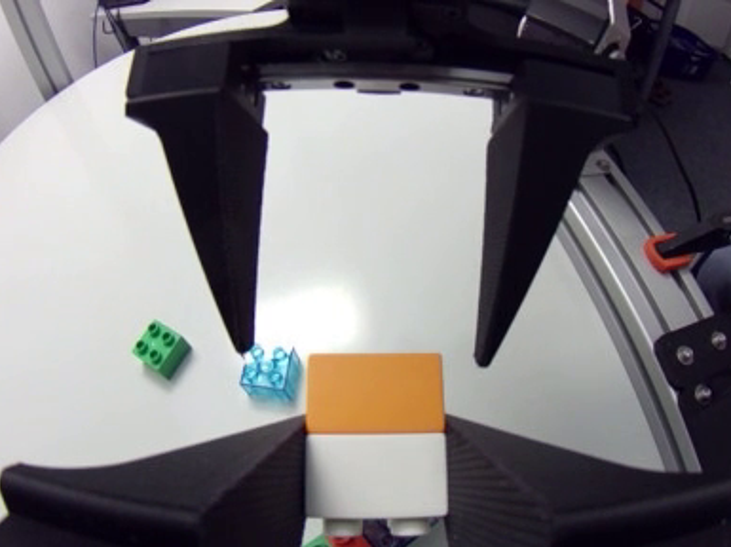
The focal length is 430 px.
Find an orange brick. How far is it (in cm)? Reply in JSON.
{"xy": [374, 390], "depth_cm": 9.6}
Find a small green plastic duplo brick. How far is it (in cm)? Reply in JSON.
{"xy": [162, 350], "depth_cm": 28.1}
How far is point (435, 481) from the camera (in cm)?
8.8
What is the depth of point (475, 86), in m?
0.114
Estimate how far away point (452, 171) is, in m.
0.385
